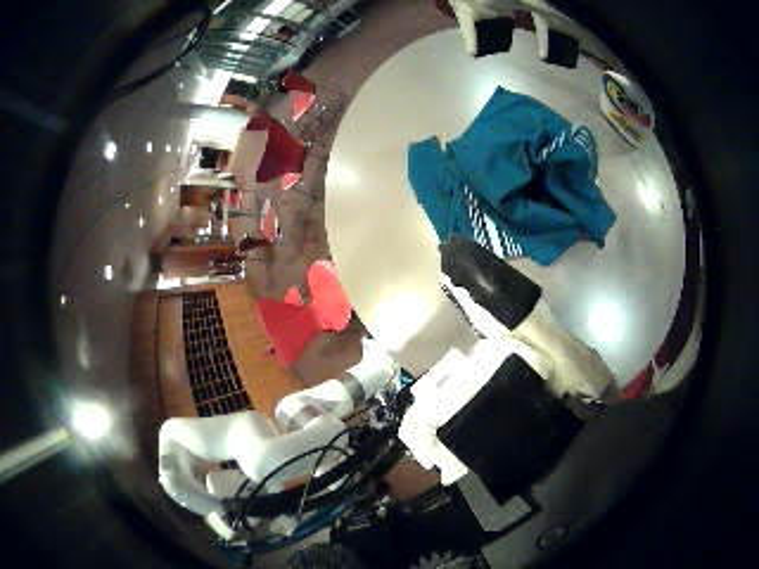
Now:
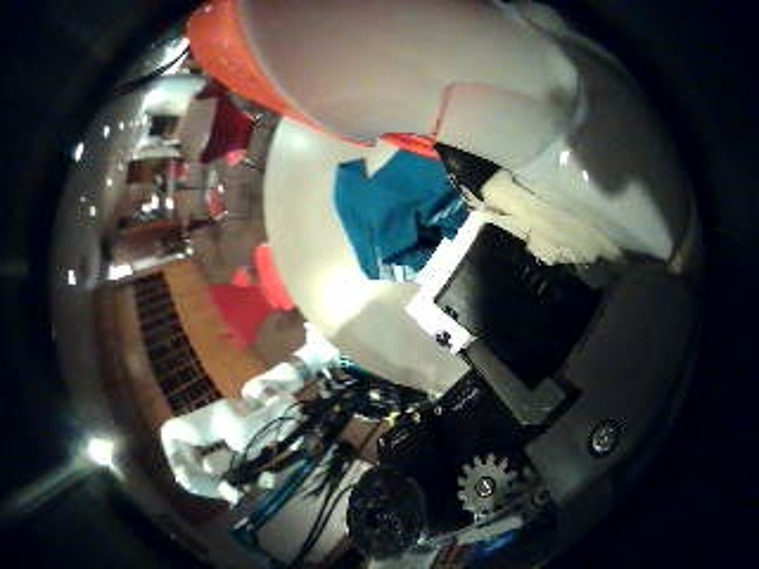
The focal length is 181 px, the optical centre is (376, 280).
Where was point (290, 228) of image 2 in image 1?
[353, 223]
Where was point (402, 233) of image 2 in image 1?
[512, 175]
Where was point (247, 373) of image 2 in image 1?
[287, 391]
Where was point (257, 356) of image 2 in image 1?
[300, 378]
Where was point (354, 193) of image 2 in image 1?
[433, 163]
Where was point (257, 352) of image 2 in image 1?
[301, 373]
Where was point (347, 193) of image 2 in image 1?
[424, 166]
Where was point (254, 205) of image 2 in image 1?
[309, 229]
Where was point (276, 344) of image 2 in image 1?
[322, 367]
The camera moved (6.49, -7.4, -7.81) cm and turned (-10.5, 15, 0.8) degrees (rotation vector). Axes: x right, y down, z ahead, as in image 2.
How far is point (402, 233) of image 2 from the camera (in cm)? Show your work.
In image 1: (512, 175)
Lens distortion: too large to triangulate
Estimated depth ≈ 22.4 cm
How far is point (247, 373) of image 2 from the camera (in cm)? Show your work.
In image 1: (287, 391)
Lens distortion: too large to triangulate
Estimated depth ≈ 230.3 cm
